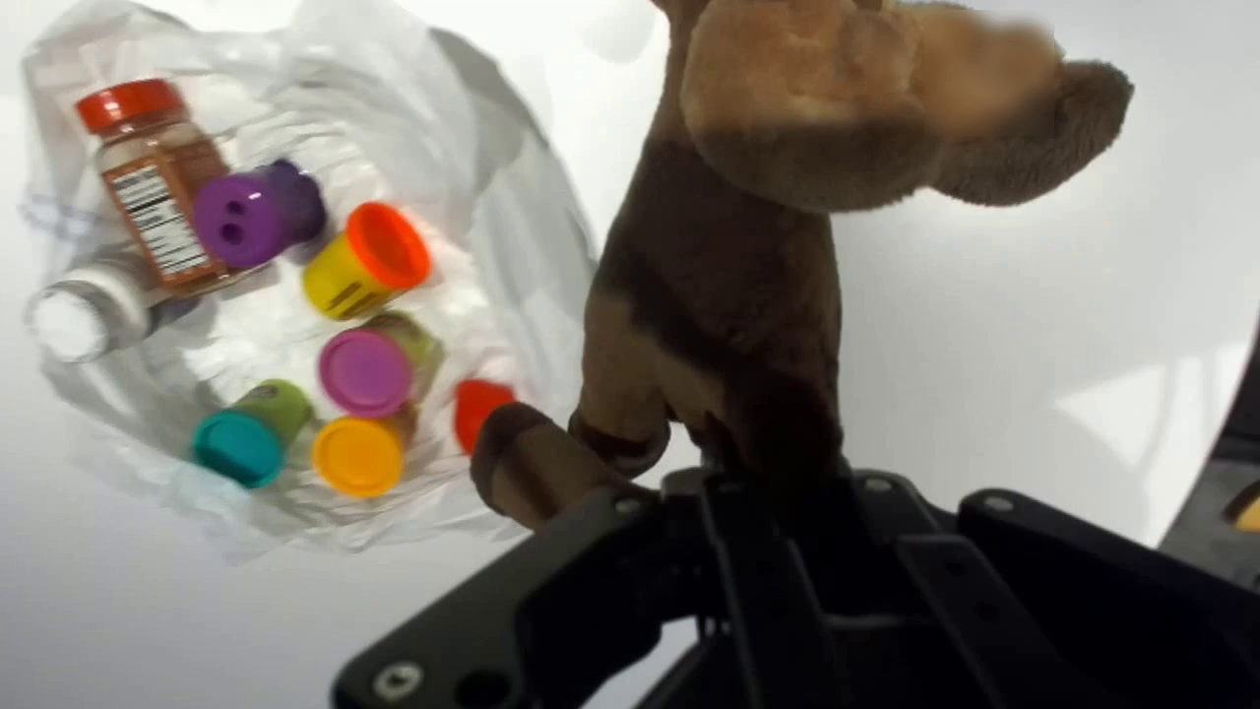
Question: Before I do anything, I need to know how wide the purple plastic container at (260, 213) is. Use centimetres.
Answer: Best guess: 4.3 cm.

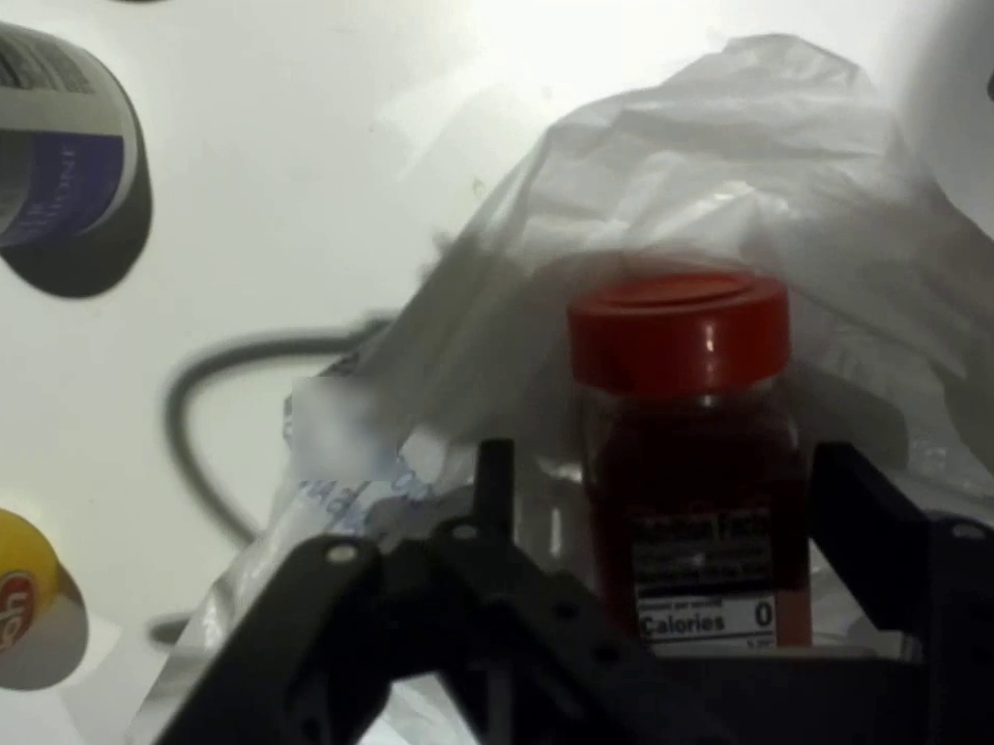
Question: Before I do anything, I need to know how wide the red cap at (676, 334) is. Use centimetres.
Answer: Best guess: 3.9 cm.

